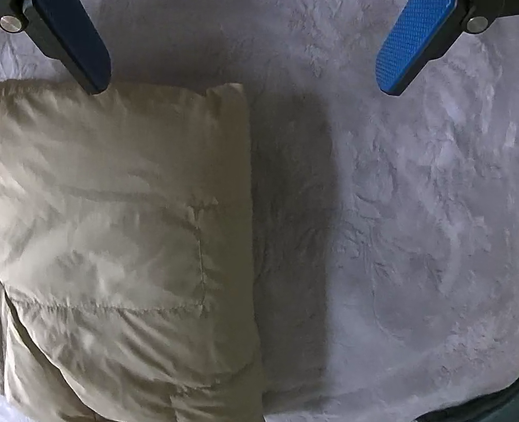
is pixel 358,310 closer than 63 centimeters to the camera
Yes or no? Yes.
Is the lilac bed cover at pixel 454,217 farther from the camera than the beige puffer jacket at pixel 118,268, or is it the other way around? lilac bed cover
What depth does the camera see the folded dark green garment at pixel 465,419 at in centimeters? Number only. 38.4
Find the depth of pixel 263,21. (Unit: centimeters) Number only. 20.8
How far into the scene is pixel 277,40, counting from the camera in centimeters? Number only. 21.5
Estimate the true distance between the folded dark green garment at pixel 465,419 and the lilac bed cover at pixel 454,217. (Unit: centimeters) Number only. 41.0
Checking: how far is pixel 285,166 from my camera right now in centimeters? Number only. 24.8
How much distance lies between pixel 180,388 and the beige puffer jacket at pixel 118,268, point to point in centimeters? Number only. 9.9
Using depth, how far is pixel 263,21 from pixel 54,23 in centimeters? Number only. 18.3
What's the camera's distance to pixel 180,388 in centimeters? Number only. 19.5
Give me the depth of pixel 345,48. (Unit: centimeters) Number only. 22.0
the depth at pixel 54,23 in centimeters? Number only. 6.1
